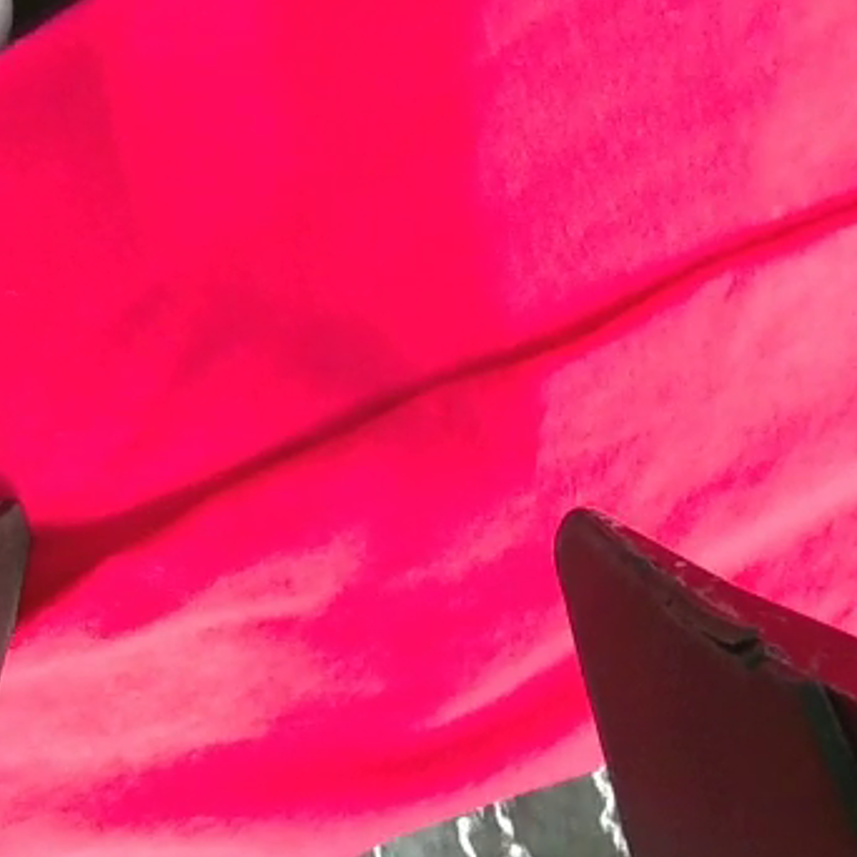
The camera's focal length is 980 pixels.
the cloth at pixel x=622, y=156 horizontal side vs hand ... right
forward gap from fingertips along the approach axis to the cloth ... 1.3 inches
